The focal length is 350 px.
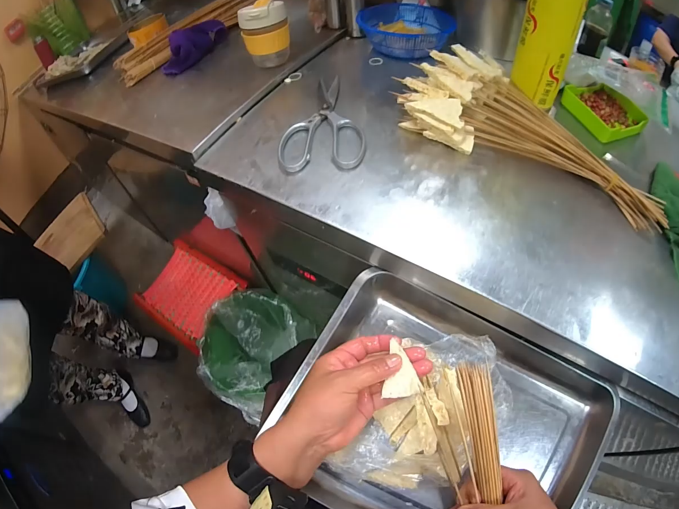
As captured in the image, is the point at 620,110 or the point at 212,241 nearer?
the point at 620,110

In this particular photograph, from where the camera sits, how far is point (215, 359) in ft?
2.675

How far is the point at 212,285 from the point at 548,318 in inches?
32.71

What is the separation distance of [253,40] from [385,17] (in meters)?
0.287

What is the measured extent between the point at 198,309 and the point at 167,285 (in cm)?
14.3

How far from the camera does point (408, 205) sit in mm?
389

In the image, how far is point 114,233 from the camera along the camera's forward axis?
54.41 inches

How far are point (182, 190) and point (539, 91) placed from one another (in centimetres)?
105.3

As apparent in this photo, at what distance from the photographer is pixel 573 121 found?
1.510ft

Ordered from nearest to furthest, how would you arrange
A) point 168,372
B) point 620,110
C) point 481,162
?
point 481,162 < point 620,110 < point 168,372

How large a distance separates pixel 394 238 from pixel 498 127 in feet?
0.772

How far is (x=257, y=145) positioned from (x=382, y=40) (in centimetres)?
31.8

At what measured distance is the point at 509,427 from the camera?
0.357m

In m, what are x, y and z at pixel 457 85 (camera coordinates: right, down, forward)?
(0.149, -0.218, 0.391)

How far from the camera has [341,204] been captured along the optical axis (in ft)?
1.307

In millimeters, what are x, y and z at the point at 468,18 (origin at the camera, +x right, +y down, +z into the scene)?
(250, -470, 539)

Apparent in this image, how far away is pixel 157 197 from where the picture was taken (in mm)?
1131

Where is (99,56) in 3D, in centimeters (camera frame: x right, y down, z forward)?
(-74.9, -62.2, 75.8)

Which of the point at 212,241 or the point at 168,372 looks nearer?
the point at 212,241

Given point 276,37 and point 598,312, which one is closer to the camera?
point 598,312

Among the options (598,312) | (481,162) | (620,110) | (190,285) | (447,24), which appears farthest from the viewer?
(190,285)

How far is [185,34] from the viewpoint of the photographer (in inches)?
24.26

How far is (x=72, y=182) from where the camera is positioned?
4.691ft
